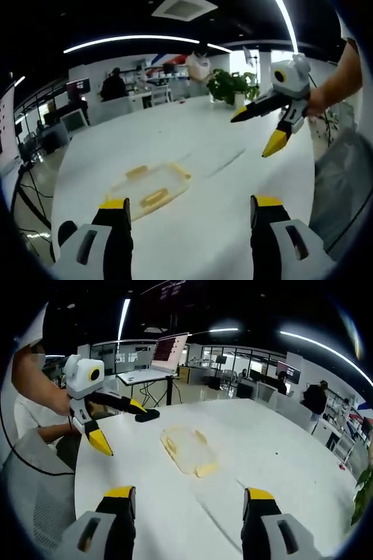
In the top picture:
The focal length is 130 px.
How far into the scene is the white table at pixel (193, 133), counting from the camera? Give it in meters. No need to be exact. Return JSON.
Answer: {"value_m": 0.49}
camera to pixel (202, 225) distance pls
Give it in meters. No need to be exact. Return JSON.
Answer: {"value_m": 0.17}
nearer the camera? the potted plant at pixel (231, 87) or pixel (180, 67)
Return JSON.
Answer: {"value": "potted plant at pixel (231, 87)"}
the depth at pixel (163, 116)? Give it in meters. No need to be exact. Return JSON.
Answer: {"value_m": 0.75}
Which is nearer to the camera, would you say: pixel (121, 174) or pixel (228, 133)? Return JSON.
Answer: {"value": "pixel (121, 174)"}
how much farther is pixel (182, 76) compared to pixel (125, 119)
Give it in meters. No need to be exact. Return JSON.
Answer: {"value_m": 3.68}
For the log: distance between the potted plant at pixel (231, 87) and pixel (163, 116)? Give it in meters. No need to be exact. Return JSON.
Answer: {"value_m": 0.46}
Distance from pixel (121, 174) to the white table at pixel (193, 133)? Give it in meters. No need to be exact. Return JSON.
Answer: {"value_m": 0.30}
